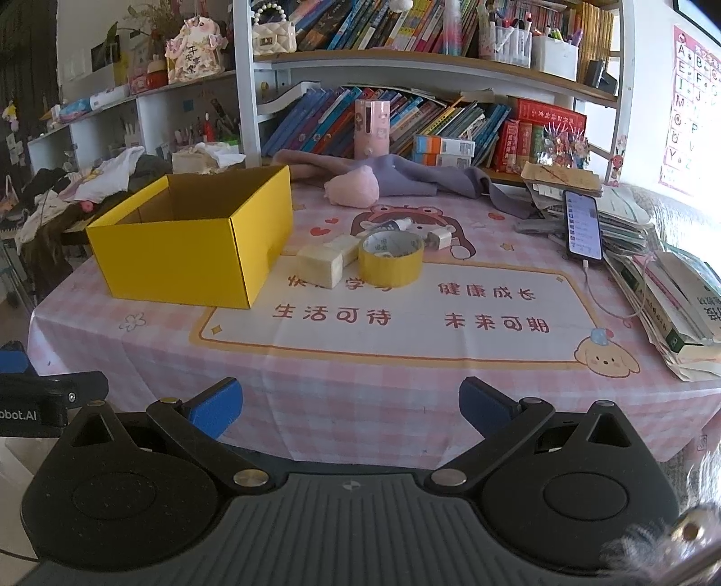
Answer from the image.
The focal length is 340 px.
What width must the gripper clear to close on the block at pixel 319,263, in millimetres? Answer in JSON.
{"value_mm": 60}
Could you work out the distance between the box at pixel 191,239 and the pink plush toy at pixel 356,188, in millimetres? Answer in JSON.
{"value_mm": 355}
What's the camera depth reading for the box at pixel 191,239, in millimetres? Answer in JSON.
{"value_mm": 337}
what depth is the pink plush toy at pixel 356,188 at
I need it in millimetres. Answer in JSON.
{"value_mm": 603}
